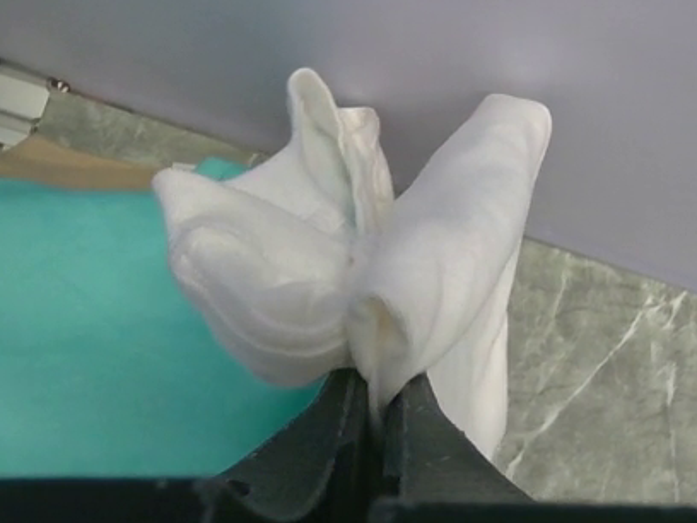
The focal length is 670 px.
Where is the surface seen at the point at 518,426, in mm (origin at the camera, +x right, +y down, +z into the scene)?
(112, 108, 427)

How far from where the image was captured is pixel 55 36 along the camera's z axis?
0.357 meters

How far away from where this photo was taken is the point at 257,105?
0.375m

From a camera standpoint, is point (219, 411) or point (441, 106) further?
point (441, 106)

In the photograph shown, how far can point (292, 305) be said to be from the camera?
0.150 metres

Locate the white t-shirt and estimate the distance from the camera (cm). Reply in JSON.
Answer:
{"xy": [385, 240], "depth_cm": 16.3}

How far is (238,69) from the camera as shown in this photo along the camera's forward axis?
346 mm

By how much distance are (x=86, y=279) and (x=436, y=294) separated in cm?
20.6

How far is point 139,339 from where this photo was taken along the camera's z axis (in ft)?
0.998

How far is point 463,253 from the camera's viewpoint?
0.517ft

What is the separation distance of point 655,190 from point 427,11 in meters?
0.180

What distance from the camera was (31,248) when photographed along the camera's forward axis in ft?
0.975

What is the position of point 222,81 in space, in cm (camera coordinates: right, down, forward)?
(-6.5, -9.4, 36.0)

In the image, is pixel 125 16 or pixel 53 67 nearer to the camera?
pixel 125 16

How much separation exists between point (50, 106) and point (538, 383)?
1.115ft

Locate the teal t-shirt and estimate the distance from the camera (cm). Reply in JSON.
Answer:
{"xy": [26, 337], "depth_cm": 28.9}

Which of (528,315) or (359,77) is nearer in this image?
(359,77)

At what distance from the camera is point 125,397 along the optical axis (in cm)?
29.6

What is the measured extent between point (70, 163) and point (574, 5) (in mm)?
273
